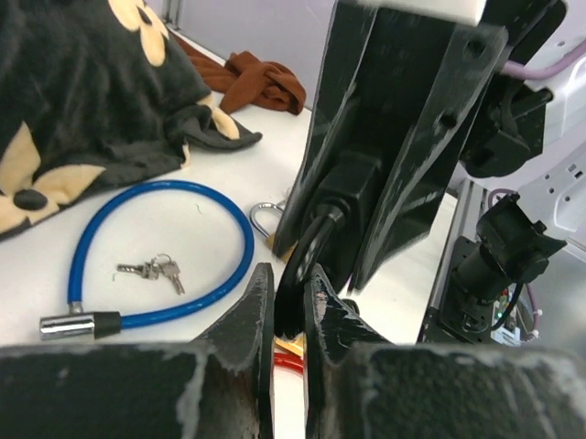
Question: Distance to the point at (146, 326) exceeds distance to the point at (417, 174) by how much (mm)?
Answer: 202

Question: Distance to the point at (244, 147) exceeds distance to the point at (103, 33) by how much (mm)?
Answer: 194

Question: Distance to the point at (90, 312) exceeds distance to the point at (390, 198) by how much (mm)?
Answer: 176

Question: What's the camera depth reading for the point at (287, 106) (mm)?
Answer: 716

